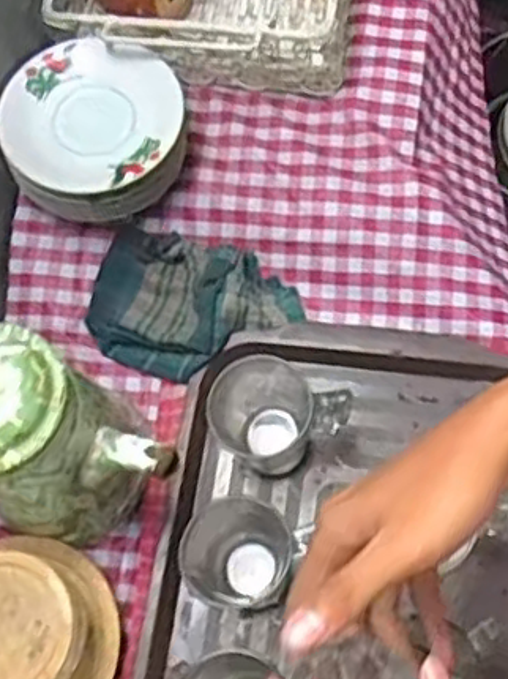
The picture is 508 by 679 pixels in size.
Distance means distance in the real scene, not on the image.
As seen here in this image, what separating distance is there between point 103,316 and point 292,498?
0.741 ft

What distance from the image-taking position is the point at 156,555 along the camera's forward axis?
2.366ft

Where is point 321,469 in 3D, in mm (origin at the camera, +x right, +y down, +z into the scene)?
(55, 106, 734)

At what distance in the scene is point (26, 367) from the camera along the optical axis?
1.898 ft

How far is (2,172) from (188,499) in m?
0.320

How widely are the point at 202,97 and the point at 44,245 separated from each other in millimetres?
196

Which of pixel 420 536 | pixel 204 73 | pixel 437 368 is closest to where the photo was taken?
pixel 420 536

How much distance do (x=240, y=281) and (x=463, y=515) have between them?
0.418 metres

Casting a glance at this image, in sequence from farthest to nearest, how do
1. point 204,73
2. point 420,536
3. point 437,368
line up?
point 204,73 > point 437,368 > point 420,536

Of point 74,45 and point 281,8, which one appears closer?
point 74,45

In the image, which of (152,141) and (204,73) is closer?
(152,141)

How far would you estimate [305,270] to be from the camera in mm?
790

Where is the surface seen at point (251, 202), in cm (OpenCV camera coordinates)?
(-0.1, -12.0, 79.2)

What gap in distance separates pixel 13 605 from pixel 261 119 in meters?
0.455

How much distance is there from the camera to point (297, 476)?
73.8 centimetres

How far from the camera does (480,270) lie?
30.26 inches

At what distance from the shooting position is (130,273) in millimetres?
801

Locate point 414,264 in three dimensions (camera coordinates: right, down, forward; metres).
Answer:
(0.138, -0.065, 0.762)

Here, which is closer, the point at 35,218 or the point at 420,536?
the point at 420,536

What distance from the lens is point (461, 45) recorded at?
2.959 ft

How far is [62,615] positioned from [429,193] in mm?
448

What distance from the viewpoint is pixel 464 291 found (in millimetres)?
758

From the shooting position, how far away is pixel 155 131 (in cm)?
75.5
